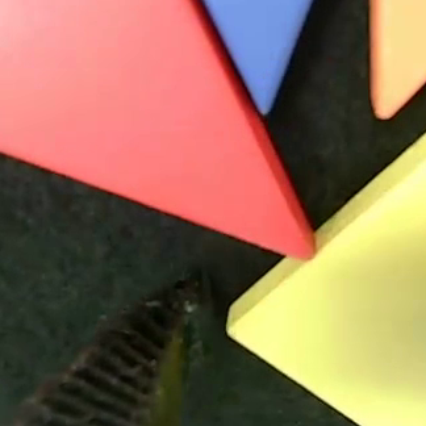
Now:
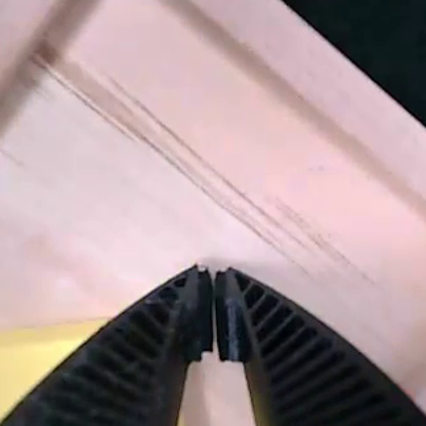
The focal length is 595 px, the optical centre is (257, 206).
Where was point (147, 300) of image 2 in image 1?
on the gripper
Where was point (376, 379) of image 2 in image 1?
on the gripper
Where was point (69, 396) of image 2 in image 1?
on the gripper
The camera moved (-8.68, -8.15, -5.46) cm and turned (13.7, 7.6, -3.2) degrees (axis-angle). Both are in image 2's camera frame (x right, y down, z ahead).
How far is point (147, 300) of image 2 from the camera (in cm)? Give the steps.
In image 1: it moves with the camera, so can't triangulate
Estimated depth: about 11.6 cm
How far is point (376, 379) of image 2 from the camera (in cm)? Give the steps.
In image 1: it moves with the camera, so can't triangulate
Estimated depth: about 9.6 cm
